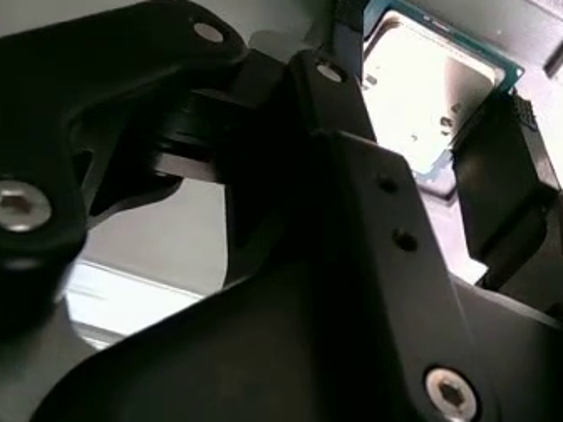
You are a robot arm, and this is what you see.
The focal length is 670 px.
Tell me the distance from the camera to the spot at (284, 268). I need it in millimeters. 85 mm
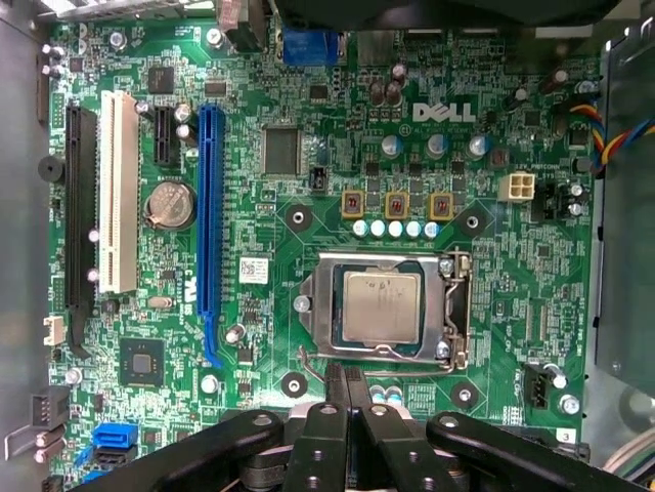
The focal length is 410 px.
Tell me the distance from the camera to the green motherboard near (306, 195). I need it in millimeters. 181 mm
